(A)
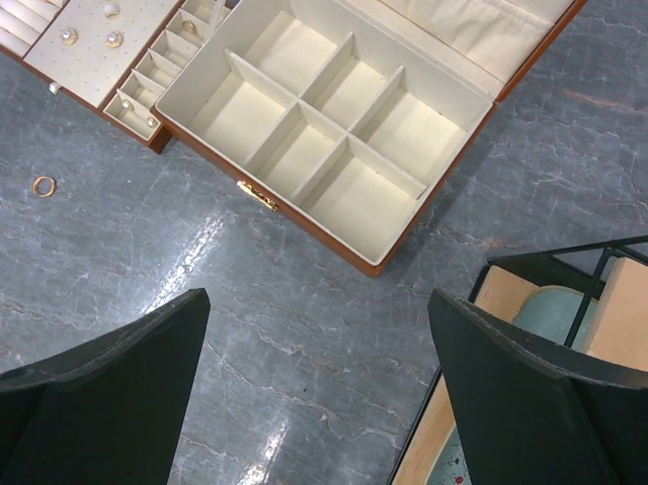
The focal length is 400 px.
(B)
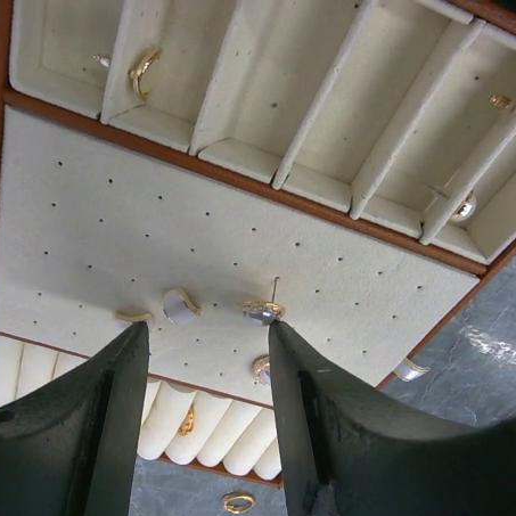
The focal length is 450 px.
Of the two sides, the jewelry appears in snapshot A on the left.
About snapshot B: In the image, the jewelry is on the left.
